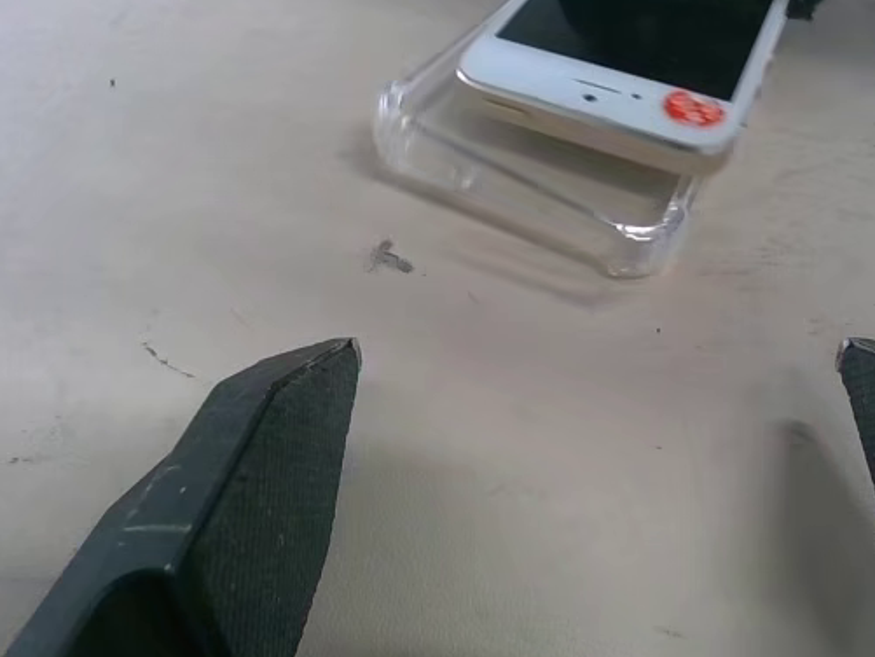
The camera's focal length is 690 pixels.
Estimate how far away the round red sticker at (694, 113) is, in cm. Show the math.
True span ~ 1.0 cm
Opposite edges: (664, 98), (714, 123)
Span in the image = sqrt((714 - 664)**2 + (123 - 98)**2) = 56 px
Distance from the camera = focal length * true span / span in the image = 690 * 1.0 / 56 = 12.3 cm
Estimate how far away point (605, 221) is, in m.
0.126
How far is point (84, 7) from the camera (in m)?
0.149
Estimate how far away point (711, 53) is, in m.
0.136
